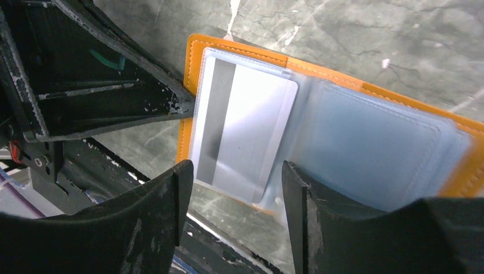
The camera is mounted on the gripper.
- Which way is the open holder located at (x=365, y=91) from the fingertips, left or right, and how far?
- Probably 6.5 cm right.
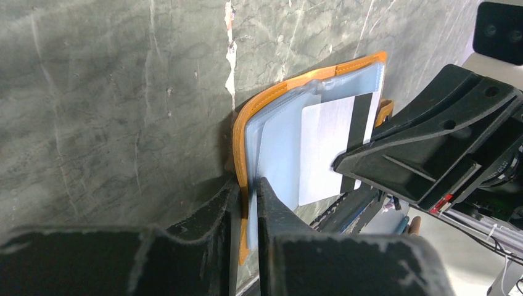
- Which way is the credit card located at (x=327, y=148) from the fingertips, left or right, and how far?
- Probably 5.1 cm right.
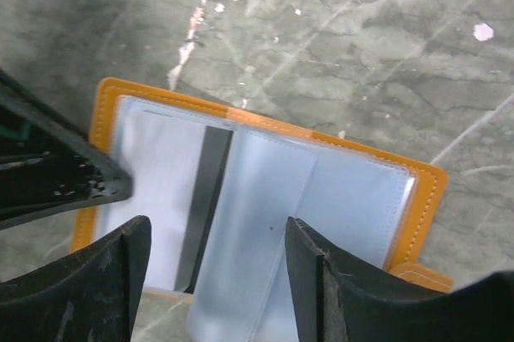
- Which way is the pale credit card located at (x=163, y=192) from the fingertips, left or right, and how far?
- Probably 2.6 cm left.
